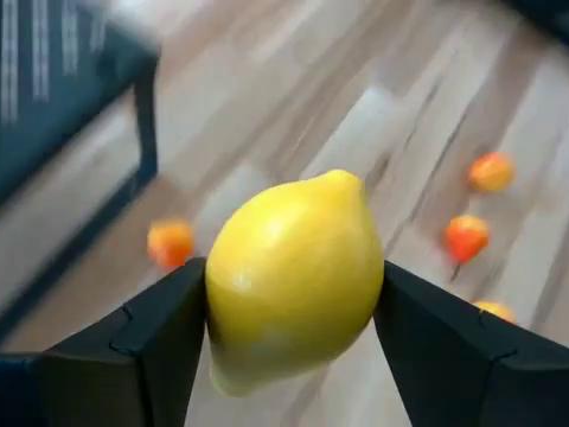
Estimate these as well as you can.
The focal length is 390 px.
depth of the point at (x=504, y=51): 426 mm.
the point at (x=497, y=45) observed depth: 426 mm.
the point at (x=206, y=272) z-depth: 92 mm.
